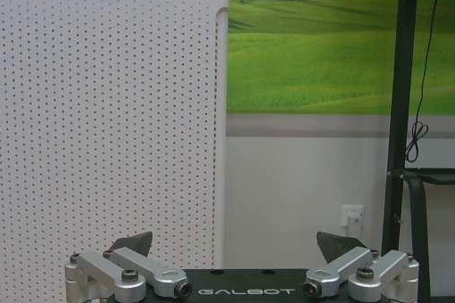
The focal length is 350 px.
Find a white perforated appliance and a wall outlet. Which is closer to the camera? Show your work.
White perforated appliance: at (97, 64), depth ≈ 73.9 cm
Wall outlet: at (351, 213), depth ≈ 132.2 cm
Depths: 73.9 < 132.2
Answer: white perforated appliance
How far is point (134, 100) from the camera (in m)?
0.75
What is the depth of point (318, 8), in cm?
124.3
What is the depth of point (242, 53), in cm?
125.4
